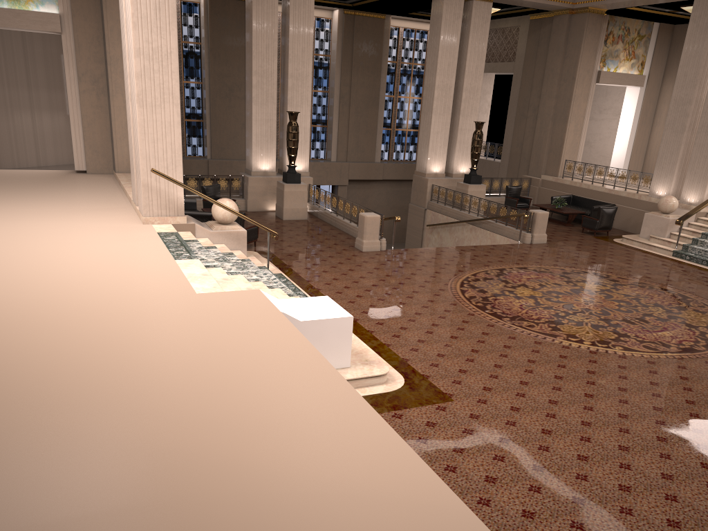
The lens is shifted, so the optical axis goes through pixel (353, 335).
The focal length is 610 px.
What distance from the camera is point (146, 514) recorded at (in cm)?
346

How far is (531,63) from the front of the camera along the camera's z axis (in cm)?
2180

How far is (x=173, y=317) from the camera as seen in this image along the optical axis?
6431 millimetres

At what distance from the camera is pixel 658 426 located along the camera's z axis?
22.6ft

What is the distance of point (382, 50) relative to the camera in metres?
24.5

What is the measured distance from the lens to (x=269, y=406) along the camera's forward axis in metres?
4.73

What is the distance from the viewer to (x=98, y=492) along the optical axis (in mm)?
3616

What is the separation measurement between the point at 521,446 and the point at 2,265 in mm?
6719

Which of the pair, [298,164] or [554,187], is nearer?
[298,164]

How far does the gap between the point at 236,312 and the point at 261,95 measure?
39.3 ft

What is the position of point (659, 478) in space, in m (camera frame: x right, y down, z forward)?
(2.96, 1.38, 5.90)

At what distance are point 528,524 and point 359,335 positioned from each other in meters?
4.35

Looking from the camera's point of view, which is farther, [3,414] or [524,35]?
[524,35]

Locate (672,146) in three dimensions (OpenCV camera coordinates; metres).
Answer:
(8.81, -5.23, 16.85)

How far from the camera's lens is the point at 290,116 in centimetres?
1601

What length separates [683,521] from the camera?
5.28 metres

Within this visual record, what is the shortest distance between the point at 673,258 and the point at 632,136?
9821 millimetres

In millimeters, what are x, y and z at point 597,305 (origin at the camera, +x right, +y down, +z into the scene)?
(4447, -551, 11115)

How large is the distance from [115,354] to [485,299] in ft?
23.7

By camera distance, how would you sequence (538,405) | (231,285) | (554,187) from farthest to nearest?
(554,187), (231,285), (538,405)

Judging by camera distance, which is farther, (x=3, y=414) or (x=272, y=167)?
(x=272, y=167)

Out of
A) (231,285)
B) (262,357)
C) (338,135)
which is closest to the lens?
(262,357)

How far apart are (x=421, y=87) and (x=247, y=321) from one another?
23.0 metres
